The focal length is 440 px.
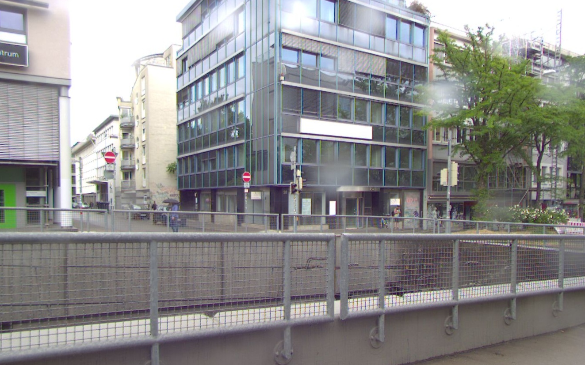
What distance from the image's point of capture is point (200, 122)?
37.0 m

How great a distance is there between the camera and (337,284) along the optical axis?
14.0m

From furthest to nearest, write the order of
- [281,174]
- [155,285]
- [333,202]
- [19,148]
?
[333,202] → [281,174] → [19,148] → [155,285]

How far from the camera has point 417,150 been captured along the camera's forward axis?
3652cm

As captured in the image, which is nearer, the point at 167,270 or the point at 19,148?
the point at 167,270

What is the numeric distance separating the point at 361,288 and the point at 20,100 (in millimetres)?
17068

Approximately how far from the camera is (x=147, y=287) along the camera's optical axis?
34.3ft

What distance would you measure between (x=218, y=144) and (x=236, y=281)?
22.9m

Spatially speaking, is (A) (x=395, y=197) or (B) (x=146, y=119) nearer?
(A) (x=395, y=197)

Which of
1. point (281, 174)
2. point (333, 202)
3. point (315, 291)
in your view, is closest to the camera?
point (315, 291)

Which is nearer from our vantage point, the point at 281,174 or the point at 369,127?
the point at 281,174

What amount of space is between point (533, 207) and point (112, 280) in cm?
3451

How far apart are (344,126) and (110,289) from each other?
909 inches

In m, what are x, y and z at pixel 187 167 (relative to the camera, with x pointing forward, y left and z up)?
(39.60, 9.66, 1.30)

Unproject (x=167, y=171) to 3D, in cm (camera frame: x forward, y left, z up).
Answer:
(5308, 1556, 129)

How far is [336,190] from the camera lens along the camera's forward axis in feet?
104

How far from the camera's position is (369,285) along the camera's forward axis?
49.1 feet

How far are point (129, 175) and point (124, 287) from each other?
52074mm

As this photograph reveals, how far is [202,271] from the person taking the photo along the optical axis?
446 inches

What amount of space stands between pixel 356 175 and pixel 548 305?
26402mm

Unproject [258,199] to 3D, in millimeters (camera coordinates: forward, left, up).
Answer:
(32858, 2630, -1236)

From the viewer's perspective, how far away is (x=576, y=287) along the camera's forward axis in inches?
231

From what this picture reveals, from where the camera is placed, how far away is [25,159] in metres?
19.4
